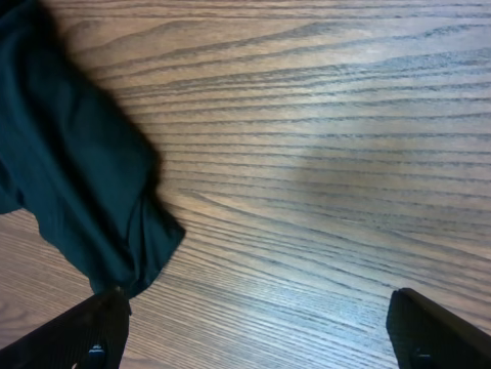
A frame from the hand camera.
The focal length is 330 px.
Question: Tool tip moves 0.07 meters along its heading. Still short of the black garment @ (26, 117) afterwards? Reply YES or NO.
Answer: YES

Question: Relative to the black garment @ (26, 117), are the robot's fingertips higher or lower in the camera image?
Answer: lower

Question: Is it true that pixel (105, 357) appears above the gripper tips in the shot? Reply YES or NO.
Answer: NO

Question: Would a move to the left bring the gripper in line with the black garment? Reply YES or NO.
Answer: YES

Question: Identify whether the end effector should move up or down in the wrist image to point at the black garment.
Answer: up

